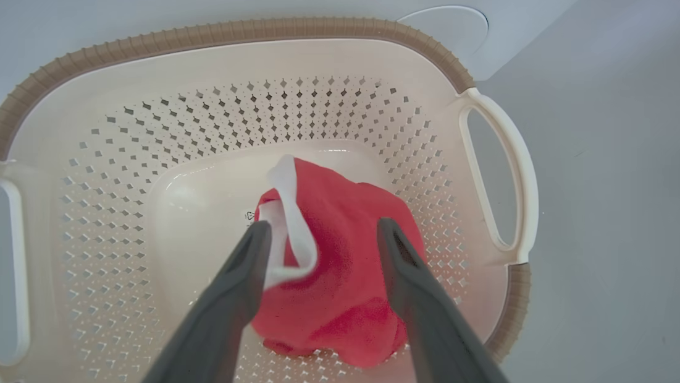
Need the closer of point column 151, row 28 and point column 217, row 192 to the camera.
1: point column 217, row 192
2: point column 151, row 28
2

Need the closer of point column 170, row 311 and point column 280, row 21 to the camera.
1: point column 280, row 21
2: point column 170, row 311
1

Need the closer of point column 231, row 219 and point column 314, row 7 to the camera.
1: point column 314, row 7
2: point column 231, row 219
1

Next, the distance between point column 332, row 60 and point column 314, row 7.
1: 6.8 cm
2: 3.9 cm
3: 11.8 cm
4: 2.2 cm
2

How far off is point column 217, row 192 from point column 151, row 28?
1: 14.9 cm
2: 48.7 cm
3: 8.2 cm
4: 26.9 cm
1

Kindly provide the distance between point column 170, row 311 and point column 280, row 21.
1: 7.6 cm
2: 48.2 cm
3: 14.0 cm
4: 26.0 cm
4

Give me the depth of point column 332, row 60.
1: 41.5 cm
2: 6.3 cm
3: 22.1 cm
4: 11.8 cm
3

